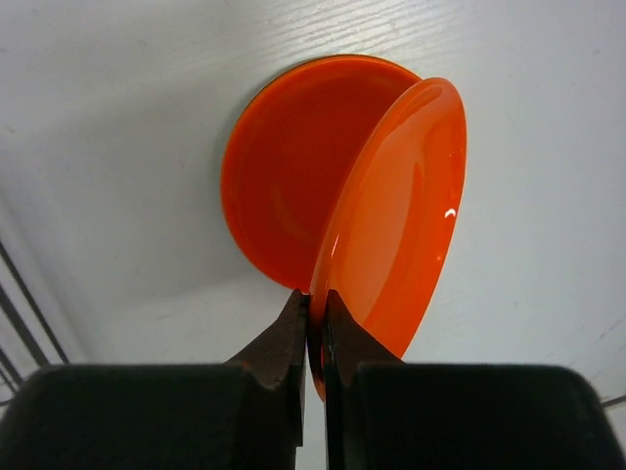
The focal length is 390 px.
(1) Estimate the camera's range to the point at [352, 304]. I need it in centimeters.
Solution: 18.4
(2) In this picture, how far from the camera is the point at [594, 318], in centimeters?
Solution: 35.0
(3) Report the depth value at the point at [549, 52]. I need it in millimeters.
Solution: 239
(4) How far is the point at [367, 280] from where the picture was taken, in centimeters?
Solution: 19.1
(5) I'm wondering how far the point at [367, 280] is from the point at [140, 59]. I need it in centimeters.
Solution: 16.8
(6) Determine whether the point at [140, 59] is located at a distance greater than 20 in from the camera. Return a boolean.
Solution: False
